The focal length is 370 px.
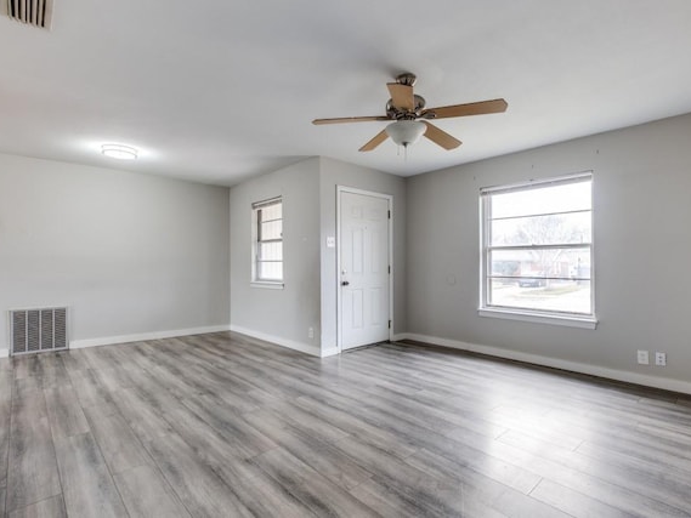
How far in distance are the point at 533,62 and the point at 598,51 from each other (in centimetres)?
38

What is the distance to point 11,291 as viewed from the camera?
484cm

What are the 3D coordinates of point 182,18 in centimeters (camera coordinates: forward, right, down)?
(213, -92, -137)

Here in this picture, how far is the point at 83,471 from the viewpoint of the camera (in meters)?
2.15

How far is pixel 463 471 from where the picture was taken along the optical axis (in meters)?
2.07

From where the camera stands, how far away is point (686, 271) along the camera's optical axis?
327cm

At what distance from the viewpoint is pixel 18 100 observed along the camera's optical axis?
3179 millimetres

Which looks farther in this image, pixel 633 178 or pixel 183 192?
pixel 183 192

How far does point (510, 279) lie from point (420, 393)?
6.93 feet

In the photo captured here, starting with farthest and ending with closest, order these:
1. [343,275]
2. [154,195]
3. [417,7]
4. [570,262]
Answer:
[154,195] → [343,275] → [570,262] → [417,7]

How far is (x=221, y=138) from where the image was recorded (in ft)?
13.5

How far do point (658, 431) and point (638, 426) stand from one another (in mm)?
115

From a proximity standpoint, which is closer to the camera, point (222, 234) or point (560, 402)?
point (560, 402)

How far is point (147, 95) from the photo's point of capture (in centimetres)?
307

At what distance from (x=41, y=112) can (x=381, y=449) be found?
160 inches

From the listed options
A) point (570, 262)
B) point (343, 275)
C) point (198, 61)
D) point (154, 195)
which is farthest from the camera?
point (154, 195)

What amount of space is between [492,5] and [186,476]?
3079 millimetres

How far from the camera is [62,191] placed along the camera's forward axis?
5.16 m

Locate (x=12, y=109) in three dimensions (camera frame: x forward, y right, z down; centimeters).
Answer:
(339, -295, -133)

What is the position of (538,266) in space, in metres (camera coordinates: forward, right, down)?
(4.31, 2.29, 0.09)

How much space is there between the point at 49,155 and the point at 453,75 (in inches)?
199

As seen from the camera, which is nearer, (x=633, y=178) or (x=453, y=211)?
(x=633, y=178)

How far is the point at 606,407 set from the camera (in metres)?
2.95
